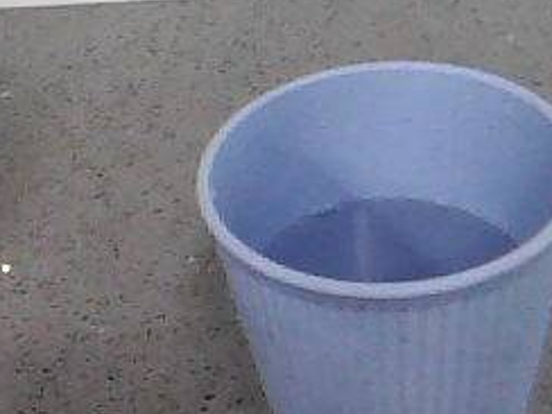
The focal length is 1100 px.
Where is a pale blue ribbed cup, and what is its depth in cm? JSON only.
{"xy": [392, 292], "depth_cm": 21.3}
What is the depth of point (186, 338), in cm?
36.6
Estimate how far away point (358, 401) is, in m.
0.242
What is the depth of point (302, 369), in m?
0.243
